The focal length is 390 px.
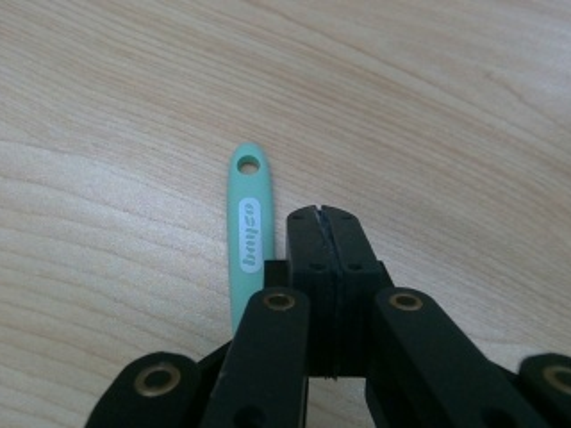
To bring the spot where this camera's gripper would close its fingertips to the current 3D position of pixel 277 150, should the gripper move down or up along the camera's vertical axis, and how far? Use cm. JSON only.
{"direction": "up", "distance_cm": 3.1}

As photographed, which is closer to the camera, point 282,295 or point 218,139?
point 282,295

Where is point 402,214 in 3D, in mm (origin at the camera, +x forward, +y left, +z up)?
(135, -41, 0)

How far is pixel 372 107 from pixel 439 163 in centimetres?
3.2

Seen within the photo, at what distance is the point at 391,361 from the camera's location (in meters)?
0.065

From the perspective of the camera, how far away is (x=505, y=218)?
13.6 centimetres

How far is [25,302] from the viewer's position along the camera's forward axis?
122 mm

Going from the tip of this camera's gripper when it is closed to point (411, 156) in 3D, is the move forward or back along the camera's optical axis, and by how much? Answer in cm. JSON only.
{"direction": "forward", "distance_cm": 2.9}

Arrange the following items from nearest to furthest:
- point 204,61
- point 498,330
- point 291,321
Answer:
point 291,321
point 498,330
point 204,61

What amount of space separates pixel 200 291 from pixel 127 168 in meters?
0.051

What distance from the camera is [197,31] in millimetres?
155

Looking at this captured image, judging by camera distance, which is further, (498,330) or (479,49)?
(479,49)

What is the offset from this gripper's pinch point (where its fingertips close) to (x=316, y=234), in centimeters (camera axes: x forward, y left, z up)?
(-1.9, 0.1, 0.4)

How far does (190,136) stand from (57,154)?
4.7 cm

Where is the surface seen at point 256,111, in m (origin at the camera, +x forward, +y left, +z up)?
(0.145, 0.011, 0.038)

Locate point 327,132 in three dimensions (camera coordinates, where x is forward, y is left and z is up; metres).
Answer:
(0.143, -0.015, 0.030)

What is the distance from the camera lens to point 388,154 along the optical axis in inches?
5.58

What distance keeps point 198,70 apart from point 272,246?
76 mm

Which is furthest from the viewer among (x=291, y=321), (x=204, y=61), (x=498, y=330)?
(x=204, y=61)

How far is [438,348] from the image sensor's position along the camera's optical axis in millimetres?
60

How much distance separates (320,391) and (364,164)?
77 millimetres

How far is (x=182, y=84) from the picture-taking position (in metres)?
0.147

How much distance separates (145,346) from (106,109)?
8.7cm

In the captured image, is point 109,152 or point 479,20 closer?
point 109,152

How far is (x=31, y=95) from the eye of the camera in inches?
5.67

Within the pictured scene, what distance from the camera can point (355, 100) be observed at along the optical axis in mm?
148

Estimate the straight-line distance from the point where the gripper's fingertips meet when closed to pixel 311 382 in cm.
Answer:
4.2
